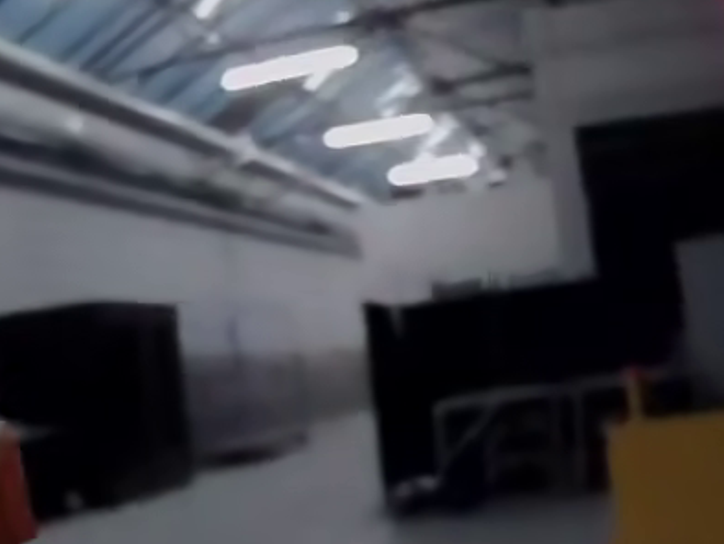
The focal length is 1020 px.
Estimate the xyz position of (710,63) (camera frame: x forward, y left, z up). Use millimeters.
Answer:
(6935, -2547, 1550)

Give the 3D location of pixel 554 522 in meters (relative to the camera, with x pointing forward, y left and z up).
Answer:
(5.846, -1.147, -1.502)

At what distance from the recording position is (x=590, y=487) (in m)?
6.677

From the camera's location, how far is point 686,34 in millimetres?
7055

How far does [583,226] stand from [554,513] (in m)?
2.289

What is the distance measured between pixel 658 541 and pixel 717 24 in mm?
4551

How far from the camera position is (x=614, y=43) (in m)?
7.404

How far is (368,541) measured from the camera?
19.378 feet

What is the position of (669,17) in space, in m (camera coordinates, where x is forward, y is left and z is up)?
(7.137, -2.310, 1.938)

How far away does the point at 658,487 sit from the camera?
12.244 ft

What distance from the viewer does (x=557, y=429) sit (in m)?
6.715

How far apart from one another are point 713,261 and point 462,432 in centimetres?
208.2

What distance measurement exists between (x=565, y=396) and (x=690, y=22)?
115.73 inches

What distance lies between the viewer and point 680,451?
3.682 meters

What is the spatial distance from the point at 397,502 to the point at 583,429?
1414mm

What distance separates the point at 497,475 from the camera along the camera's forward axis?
6.839 m

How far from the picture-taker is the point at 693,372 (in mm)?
6169
